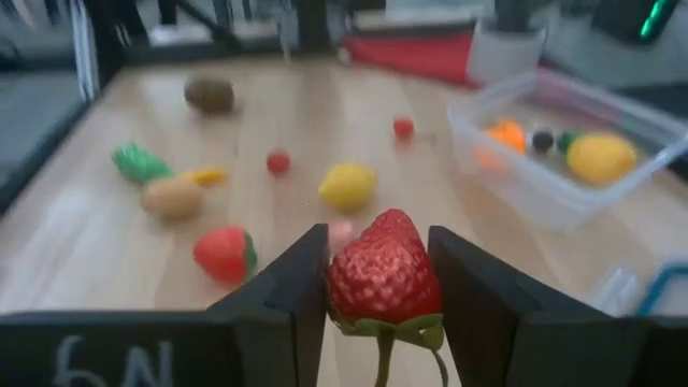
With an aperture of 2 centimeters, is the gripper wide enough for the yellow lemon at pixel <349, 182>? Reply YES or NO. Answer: NO.
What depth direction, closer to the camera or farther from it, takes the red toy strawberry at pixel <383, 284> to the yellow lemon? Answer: Farther.
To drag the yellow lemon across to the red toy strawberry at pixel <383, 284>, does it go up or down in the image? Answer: Down.
